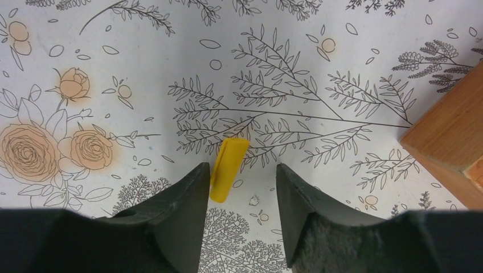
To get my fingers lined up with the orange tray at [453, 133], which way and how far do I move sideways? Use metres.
0.102 right

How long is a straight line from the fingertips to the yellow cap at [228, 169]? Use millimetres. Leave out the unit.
9

